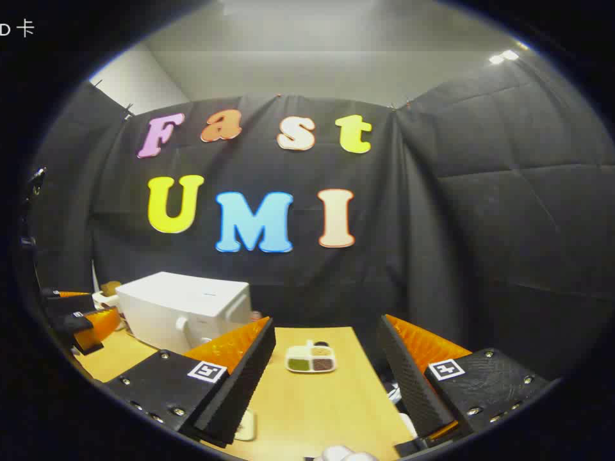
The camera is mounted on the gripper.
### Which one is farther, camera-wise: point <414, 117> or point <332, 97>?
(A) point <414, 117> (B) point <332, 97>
B

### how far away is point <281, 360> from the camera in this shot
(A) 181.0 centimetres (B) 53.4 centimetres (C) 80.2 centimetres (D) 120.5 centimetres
B

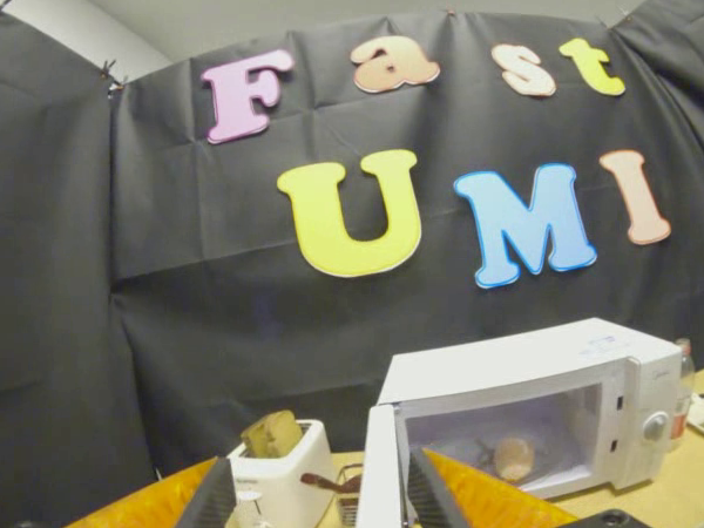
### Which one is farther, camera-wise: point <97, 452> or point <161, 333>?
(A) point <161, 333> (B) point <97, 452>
A

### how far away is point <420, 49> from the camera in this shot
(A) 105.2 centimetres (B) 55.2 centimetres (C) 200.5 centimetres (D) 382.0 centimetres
A

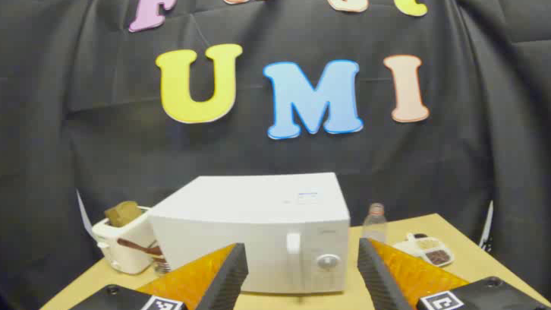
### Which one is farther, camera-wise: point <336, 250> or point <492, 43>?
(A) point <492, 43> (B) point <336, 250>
A

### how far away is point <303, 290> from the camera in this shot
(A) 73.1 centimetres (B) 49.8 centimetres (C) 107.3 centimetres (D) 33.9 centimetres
B

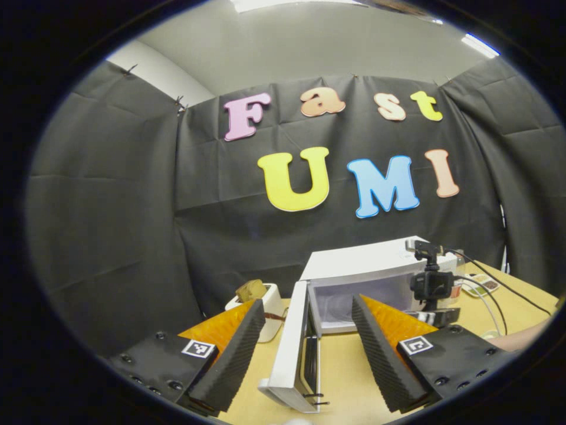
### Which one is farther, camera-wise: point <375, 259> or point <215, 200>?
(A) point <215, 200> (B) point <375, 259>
A

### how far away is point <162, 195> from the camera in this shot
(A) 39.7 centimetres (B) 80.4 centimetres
B

